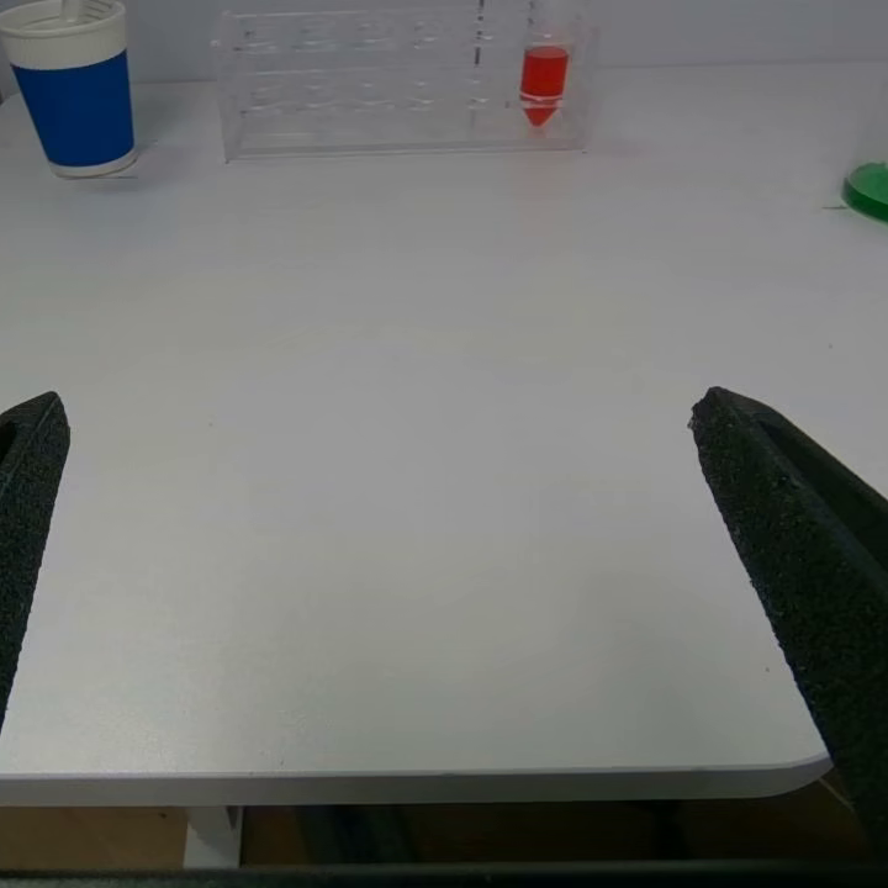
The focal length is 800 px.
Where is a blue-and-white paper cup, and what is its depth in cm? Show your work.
Location: (69, 57)
Opposite edges: (21, 91), (128, 83)
Size in the image = sqrt((128 - 21)**2 + (91 - 83)**2) = 107 px
Physical size ~ 6.5 cm
Distance from the camera = focal length * physical size / size in the image = 800 * 6.5 / 107 = 48.6 cm
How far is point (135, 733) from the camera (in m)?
0.225
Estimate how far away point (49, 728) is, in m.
0.228
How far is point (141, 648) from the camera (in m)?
0.246
